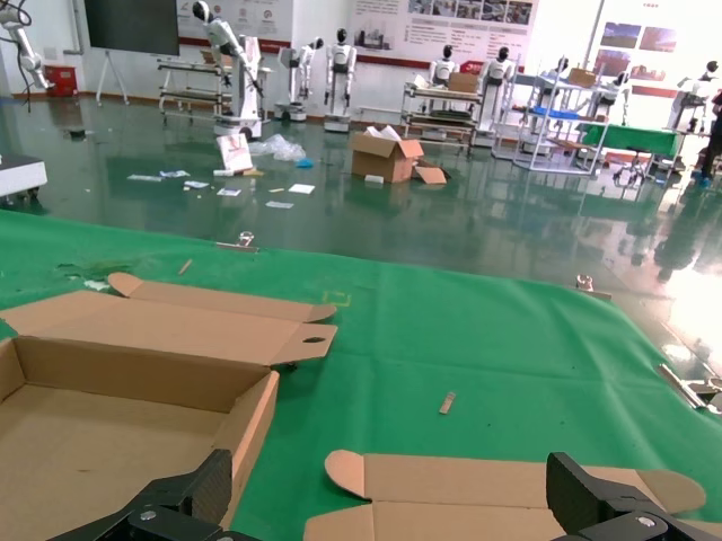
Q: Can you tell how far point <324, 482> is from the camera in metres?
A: That's 0.35 m.
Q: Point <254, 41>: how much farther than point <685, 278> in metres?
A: My estimate is 2.24 m.
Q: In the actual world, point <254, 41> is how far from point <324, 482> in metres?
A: About 5.69 m, straight-line.
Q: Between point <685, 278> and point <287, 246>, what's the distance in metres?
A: Straight line: 2.58 m.
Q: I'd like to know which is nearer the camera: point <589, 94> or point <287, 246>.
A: Point <287, 246> is nearer.
